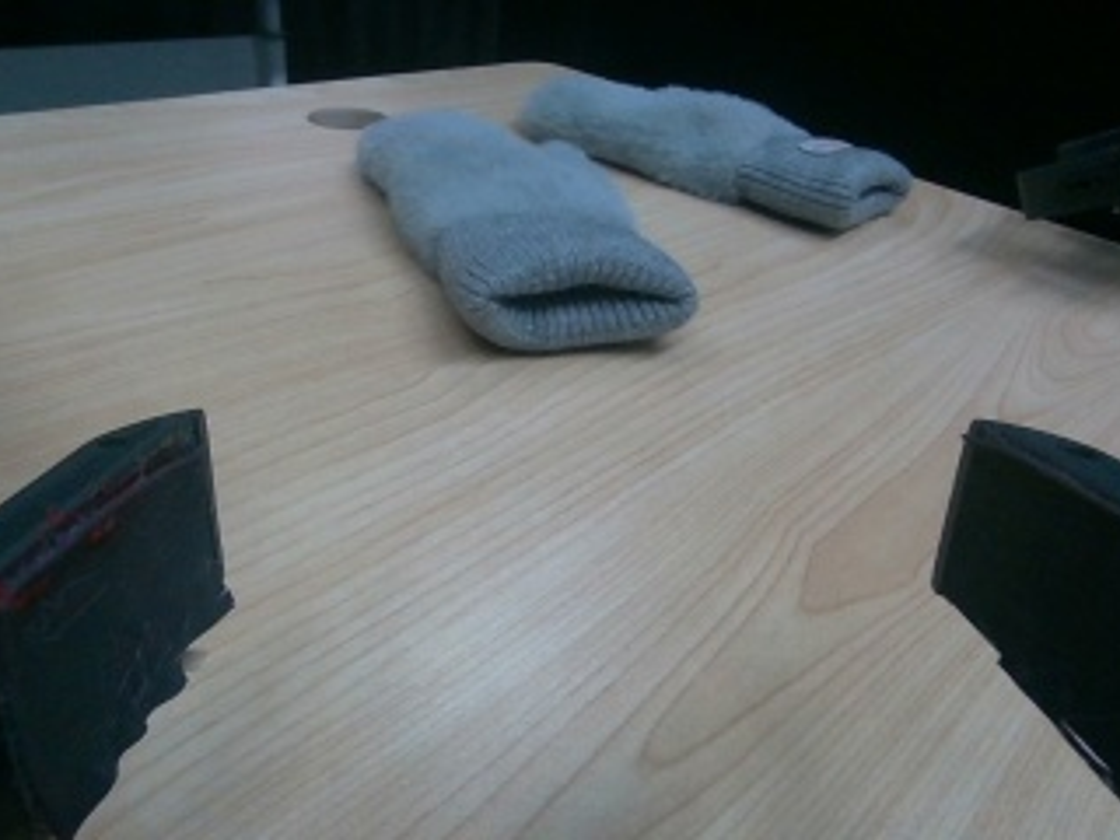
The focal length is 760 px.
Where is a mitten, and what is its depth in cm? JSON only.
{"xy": [705, 141], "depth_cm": 40.1}
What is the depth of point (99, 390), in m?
0.223
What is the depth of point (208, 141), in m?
0.415
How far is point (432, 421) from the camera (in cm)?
22.5
